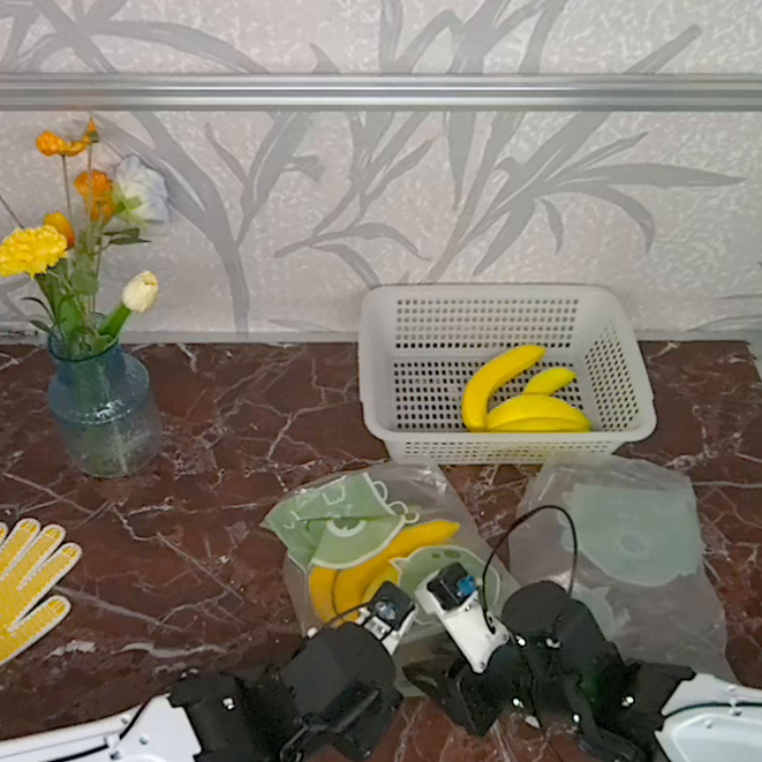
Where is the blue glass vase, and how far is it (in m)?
(106, 412), 1.003 m
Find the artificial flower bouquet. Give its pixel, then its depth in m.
(81, 304), 0.974 m
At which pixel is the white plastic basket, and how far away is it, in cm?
(424, 342), 120.0 cm
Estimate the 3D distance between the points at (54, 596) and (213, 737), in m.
0.474
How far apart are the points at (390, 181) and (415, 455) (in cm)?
35.4
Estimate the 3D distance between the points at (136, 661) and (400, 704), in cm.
34.4
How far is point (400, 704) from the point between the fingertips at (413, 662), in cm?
13.6
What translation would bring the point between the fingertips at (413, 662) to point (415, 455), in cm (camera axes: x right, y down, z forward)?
1.7, -19.8, 17.9
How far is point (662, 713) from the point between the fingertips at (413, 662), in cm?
28.9
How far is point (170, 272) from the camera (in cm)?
118.7
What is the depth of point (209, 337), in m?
1.282
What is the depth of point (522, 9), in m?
0.922
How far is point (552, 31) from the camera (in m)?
0.938
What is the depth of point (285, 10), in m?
0.916
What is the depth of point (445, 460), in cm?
105.8
